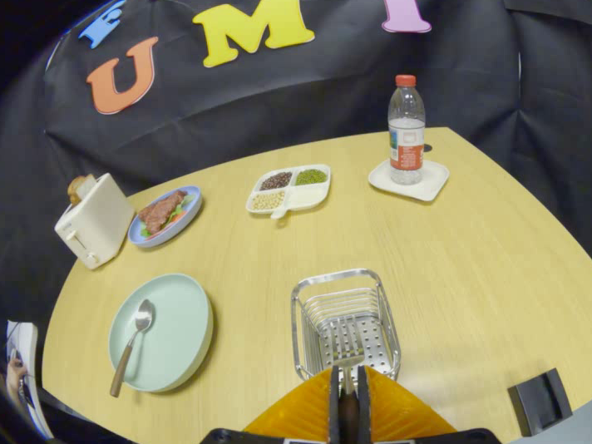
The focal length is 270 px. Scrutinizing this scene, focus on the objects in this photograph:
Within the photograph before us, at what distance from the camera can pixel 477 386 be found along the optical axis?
157 millimetres

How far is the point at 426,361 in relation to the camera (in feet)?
0.66

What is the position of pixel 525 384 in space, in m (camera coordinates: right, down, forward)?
(0.196, 0.164, 0.125)

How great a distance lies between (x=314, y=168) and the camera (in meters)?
0.56

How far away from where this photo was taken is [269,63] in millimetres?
707

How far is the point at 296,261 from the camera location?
0.37 meters

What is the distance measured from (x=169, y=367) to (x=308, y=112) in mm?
848

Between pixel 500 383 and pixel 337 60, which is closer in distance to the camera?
pixel 500 383

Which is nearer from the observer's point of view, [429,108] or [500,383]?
[500,383]

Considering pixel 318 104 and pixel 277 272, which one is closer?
pixel 277 272

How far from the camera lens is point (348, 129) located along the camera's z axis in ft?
2.77

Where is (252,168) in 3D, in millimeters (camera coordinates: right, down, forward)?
(-120, -163, 696)

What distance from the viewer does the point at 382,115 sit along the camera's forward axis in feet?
2.63

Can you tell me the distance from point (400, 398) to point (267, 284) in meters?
0.28

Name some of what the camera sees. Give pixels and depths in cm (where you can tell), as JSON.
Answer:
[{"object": "pale green plate", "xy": [176, 323], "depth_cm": 32.7}, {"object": "fork", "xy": [349, 354], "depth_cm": 23.1}, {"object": "water bottle", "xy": [407, 130]}, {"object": "spoon", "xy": [132, 342]}, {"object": "wire cutlery holder", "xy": [303, 326]}, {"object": "white toaster", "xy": [93, 219]}]

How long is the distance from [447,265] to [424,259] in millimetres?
32

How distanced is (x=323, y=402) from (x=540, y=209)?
1.628ft

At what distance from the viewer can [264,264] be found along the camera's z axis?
384 mm
